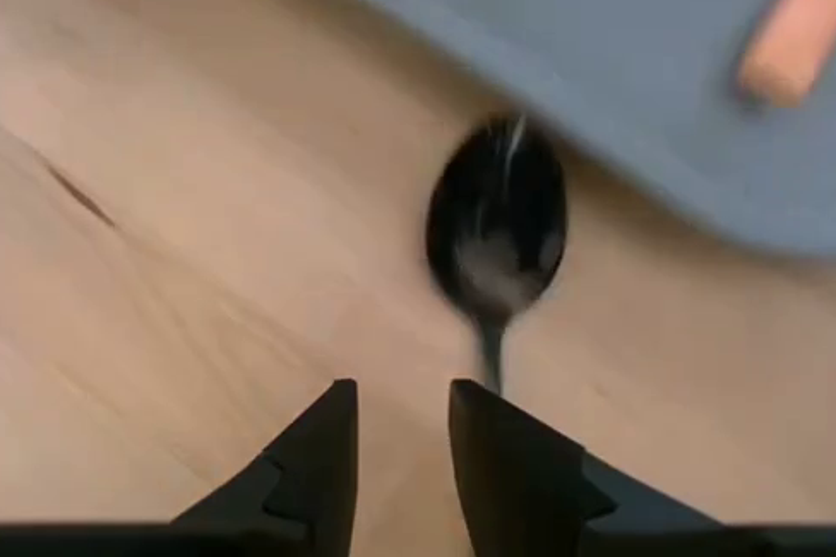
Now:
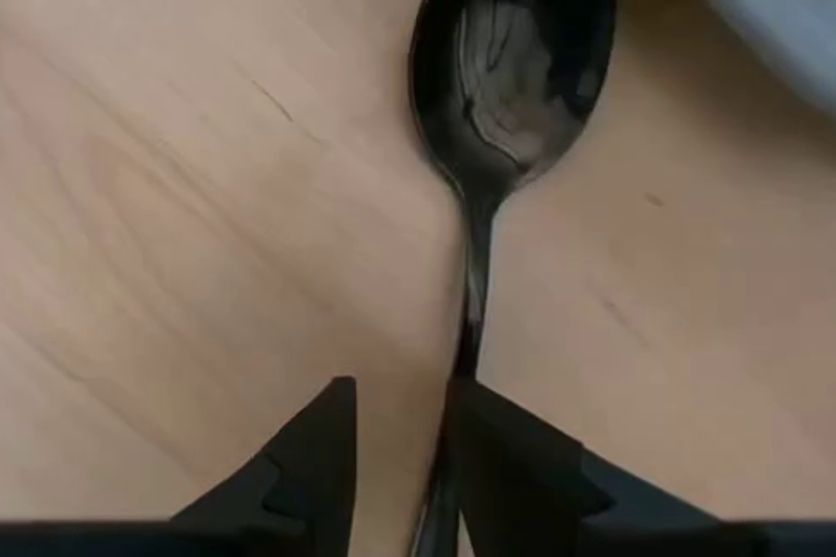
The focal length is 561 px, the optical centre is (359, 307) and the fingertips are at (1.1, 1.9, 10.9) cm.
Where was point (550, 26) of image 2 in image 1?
[522, 205]
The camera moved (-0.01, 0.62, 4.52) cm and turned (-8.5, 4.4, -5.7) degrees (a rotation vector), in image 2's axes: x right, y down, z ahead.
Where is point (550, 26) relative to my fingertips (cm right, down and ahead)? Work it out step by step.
Same point in image 1: (522, 205)
Lens distortion: small
With the camera's turn undone = (522, 205) rotated by (8.5, -4.4, 5.7) degrees = (495, 134)
Shift in y = 134 − 26 = 108 px
Pixels from centre = 134 − 307 = -173 px
Depth = (focal length × move down − pixels from centre × move ahead) ÷ shift = (561 × 0.62 − (-173) × 4.52) ÷ 108 = (347.82 − (-781.96)) ÷ 108 = 1129.78 ÷ 108 = 10.5 cm
Right of the camera = (x − centre x) × depth ÷ focal length = (550 − 359) × 10.5 ÷ 561 = 3.6 cm
Down from the camera = (y − centre y) × depth ÷ focal length = (26 − 307) × 10.5 ÷ 561 = -5.3 cm
Offset = (right, down, depth) − fingertips = (3.6, -5.3, 10.5) − (1.1, 1.9, 10.9) = (2.5, -7.2, -0.4) cm
Would closing now pinch that exact spot? no
